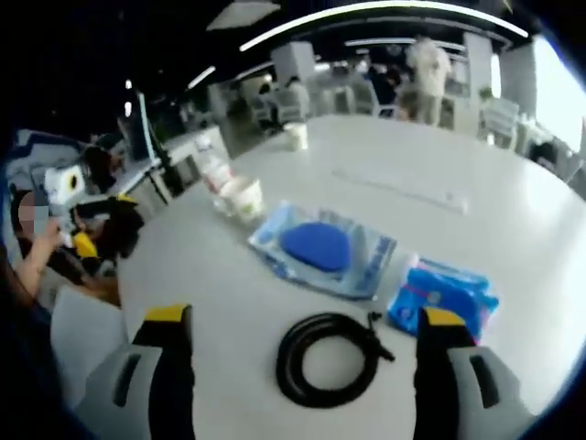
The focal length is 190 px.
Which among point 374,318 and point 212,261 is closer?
point 374,318

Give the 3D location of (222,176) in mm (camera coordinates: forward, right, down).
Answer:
(347, -154, -92)

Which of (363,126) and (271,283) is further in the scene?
(363,126)

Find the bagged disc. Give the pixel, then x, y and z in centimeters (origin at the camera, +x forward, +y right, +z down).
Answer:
(320, 248), at (27.4, 2.8, 3.5)

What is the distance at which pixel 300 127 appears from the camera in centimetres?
55.8

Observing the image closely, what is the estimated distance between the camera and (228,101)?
4097 mm

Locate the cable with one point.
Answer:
[326, 357]

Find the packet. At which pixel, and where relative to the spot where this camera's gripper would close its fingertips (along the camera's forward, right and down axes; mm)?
(442, 294), offset (39, 148, 24)

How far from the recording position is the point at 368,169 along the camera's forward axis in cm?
43.7

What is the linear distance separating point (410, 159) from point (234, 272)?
489 millimetres

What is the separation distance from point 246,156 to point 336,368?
0.701 meters

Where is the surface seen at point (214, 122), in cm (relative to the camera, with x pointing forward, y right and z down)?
(413.3, -221.5, -259.8)

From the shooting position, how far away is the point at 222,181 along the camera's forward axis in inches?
13.83

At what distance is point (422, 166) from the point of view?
40.6cm

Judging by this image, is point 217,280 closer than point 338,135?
Yes

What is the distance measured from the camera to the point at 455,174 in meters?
0.359

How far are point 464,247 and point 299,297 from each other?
264 mm

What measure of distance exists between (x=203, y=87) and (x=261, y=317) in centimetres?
554.9

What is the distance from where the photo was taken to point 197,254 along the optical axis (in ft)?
1.100

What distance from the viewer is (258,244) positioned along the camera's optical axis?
310 millimetres
